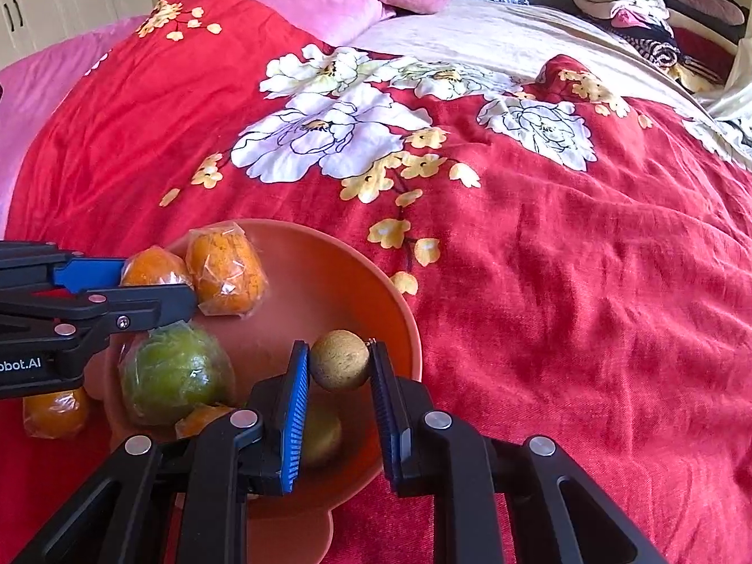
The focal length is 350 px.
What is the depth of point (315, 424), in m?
0.11
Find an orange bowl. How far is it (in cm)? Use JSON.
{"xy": [325, 286], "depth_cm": 15.4}
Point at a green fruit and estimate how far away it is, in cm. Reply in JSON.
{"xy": [180, 368], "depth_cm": 12.0}
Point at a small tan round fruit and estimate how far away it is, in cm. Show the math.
Position in the image: (337, 360)
Endpoints: (338, 330), (338, 390)
Apparent span = 390 − 330 = 60 px
True span ≈ 2.0 cm
Depth = focal length × true span / apparent span = 350 × 2.0 / 60 = 11.7 cm
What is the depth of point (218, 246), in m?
0.15
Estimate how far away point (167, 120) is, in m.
0.30
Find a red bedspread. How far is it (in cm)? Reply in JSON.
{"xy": [595, 279], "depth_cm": 13.5}
